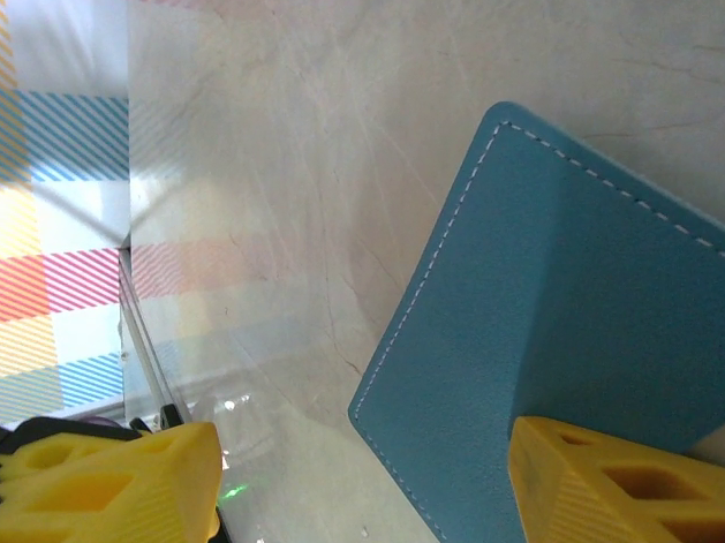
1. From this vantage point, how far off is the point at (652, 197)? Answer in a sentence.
It's roughly 70 mm from the lens.
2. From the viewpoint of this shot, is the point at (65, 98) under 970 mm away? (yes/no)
yes
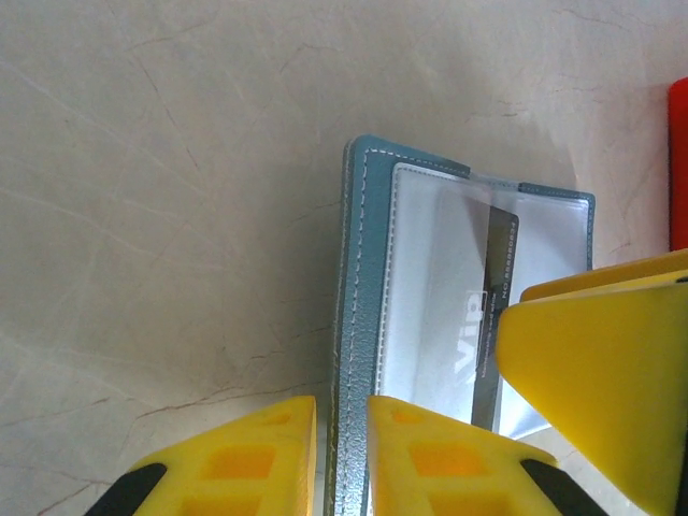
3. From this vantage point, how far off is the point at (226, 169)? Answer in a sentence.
It's roughly 100 mm from the lens.
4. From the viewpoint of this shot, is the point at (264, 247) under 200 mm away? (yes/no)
yes
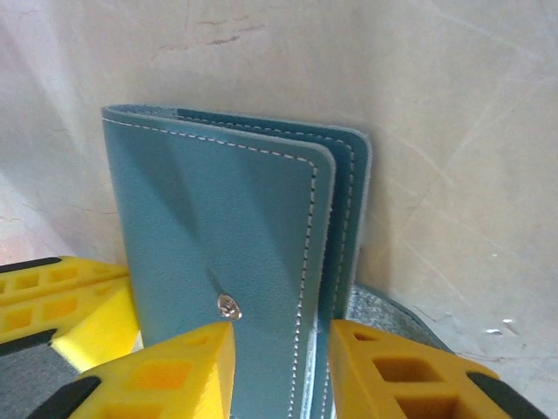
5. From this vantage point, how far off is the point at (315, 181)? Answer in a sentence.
It's roughly 73 mm from the lens.
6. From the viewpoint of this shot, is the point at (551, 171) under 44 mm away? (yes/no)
no
